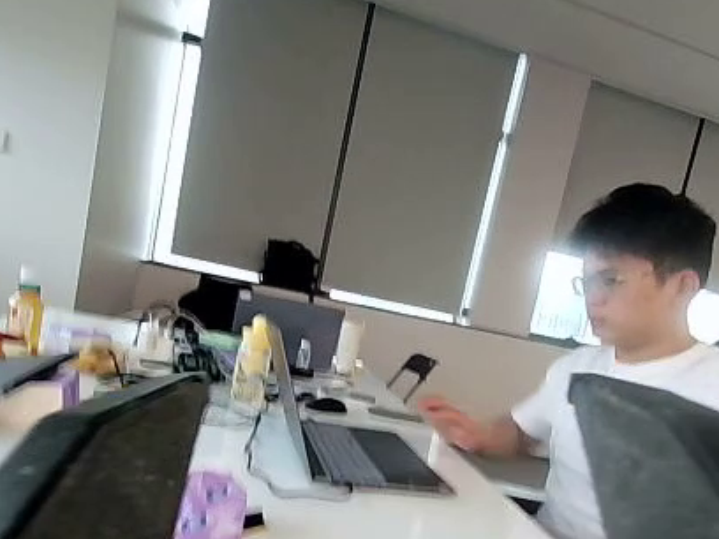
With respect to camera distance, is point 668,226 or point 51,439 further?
point 668,226

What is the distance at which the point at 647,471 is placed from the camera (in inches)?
2.70

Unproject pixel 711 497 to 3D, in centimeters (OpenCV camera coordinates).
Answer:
(4.1, 2.6, 5.7)

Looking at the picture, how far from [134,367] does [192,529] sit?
756 millimetres

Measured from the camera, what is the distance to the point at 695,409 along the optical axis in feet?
0.230

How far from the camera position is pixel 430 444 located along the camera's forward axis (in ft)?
3.450

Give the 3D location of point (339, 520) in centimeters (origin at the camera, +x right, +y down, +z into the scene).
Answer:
(-2.8, 31.9, 64.5)

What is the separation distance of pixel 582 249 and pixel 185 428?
84.7 cm

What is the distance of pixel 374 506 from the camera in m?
0.707

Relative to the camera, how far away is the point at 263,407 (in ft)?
3.658

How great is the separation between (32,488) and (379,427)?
110.6 cm

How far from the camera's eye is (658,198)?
79.9 cm

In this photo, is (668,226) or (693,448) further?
(668,226)

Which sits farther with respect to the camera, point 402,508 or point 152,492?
point 402,508

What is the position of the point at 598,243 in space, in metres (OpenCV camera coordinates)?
(0.368, -0.040, 0.816)

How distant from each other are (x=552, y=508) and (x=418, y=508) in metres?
0.318

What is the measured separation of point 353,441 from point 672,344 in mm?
572

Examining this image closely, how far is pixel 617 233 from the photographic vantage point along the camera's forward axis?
2.625 ft

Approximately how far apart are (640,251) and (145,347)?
1.122 m

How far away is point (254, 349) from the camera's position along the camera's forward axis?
3.927 ft

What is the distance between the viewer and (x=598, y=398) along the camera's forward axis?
8.4cm
